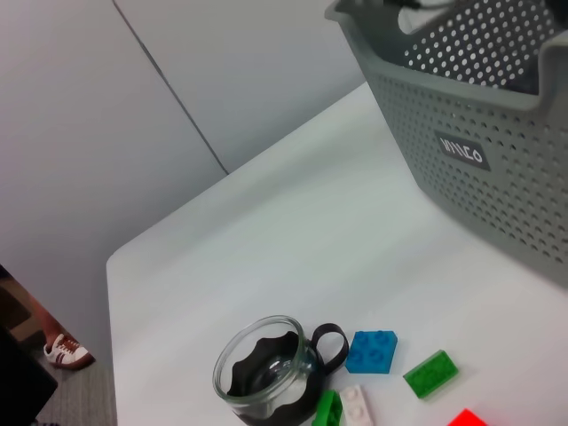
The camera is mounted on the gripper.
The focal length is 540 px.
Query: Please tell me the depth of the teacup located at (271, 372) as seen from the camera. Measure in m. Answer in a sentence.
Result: Measured from the camera, the teacup located at (271, 372) is 0.413 m away.
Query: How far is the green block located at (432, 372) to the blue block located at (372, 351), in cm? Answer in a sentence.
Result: The distance separating the green block located at (432, 372) and the blue block located at (372, 351) is roughly 4.9 cm.
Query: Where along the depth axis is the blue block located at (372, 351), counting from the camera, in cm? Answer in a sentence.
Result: The camera sees the blue block located at (372, 351) at a depth of 38.6 cm.
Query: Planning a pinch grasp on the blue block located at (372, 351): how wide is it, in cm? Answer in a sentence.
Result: The span of the blue block located at (372, 351) from edge to edge is 3.3 cm.
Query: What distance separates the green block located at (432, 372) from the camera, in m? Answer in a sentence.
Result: Along the camera's viewing axis, the green block located at (432, 372) is 0.349 m out.
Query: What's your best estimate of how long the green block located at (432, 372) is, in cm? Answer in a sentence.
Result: Measured end to end, the green block located at (432, 372) is approximately 3.2 cm.
